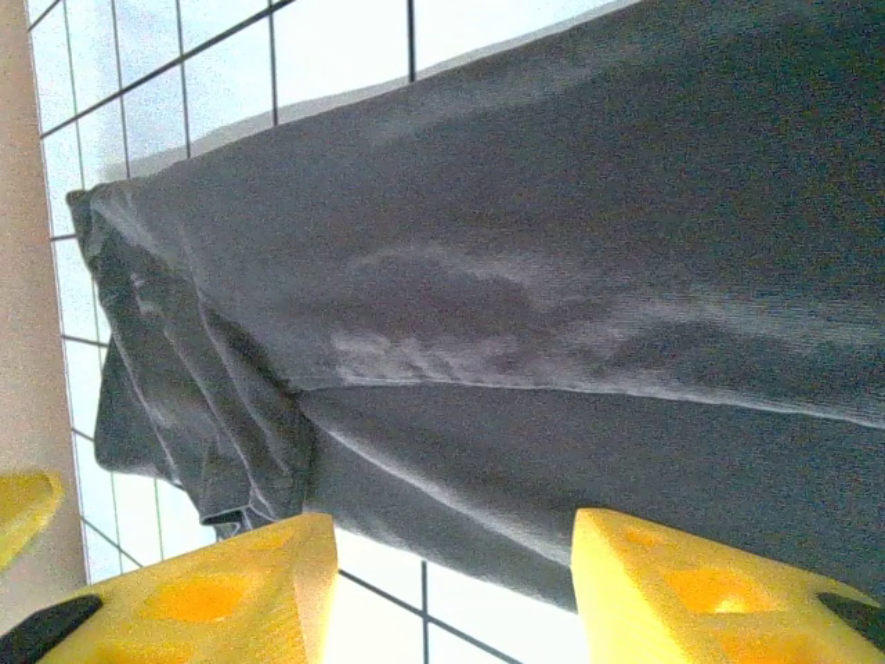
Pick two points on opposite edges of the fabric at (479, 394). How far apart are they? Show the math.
Actual span ~ 20.6 cm
Edges: (474, 64), (483, 577)
Apparent span = sqrt((483 - 474)**2 + (577 - 64)**2) = 513 px
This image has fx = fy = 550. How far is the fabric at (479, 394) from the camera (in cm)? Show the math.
Depth = focal length * actual span / apparent span = 550 * 20.6 / 513 = 22.1 cm
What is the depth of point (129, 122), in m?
0.405
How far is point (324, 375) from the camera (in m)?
0.274
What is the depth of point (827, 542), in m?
0.148
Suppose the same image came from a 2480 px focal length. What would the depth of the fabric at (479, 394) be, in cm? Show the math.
Depth = focal length * actual span / apparent span = 2480 * 20.6 / 513 = 99.6 cm
